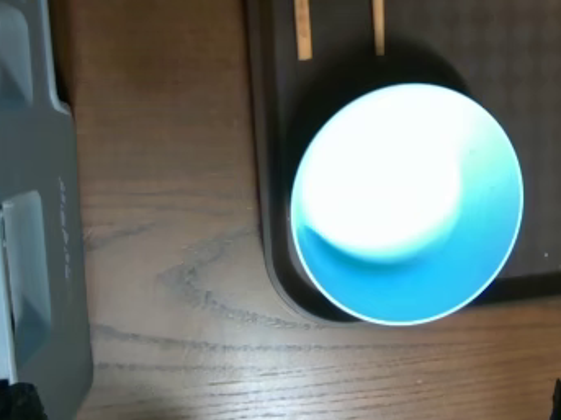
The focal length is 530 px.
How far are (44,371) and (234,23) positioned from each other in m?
0.191

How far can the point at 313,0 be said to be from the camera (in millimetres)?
283

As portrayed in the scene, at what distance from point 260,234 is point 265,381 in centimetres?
8.9

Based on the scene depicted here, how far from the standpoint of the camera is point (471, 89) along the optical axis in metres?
0.303

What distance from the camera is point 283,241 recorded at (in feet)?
0.983

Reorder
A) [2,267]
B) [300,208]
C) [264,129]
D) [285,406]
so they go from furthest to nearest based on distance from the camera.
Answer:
[285,406] > [264,129] > [300,208] > [2,267]

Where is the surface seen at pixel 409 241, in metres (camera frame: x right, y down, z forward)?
(0.075, 0.018, 0.306)

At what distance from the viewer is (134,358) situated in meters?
0.301

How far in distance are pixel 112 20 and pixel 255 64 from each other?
7.6 centimetres

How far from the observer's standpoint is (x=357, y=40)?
289 millimetres

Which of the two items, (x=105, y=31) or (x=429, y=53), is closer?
(x=105, y=31)

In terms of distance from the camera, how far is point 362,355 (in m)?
0.320

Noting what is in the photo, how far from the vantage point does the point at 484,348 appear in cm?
33.1

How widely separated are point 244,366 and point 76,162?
148 mm

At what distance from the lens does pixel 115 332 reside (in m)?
0.297

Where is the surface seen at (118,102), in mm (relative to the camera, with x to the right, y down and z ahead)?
(-84, -56, 279)

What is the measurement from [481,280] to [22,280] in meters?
0.217

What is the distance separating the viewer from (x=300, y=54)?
285mm

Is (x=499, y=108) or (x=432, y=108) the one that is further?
(x=499, y=108)

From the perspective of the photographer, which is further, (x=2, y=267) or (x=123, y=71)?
(x=123, y=71)

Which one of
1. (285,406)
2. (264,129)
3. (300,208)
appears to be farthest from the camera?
(285,406)

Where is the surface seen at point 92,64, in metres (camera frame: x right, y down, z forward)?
(-0.096, -0.075, 0.275)

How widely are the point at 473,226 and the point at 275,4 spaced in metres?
0.159
